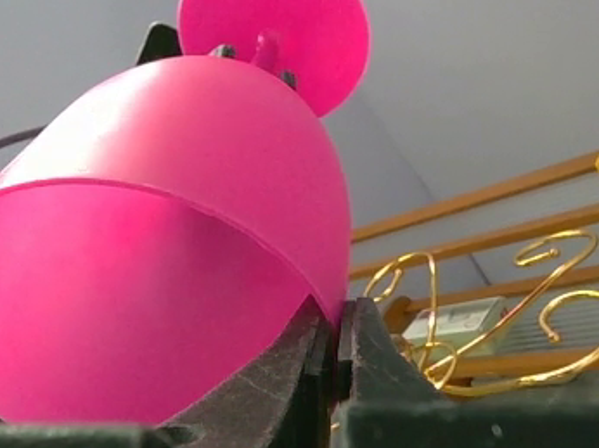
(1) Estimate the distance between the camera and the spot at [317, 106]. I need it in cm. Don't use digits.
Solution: Twenty-eight centimetres
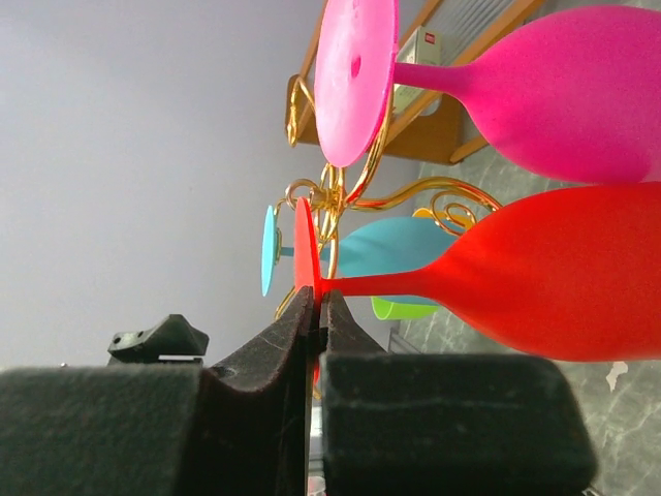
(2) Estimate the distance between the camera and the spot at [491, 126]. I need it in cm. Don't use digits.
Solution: Seventeen centimetres
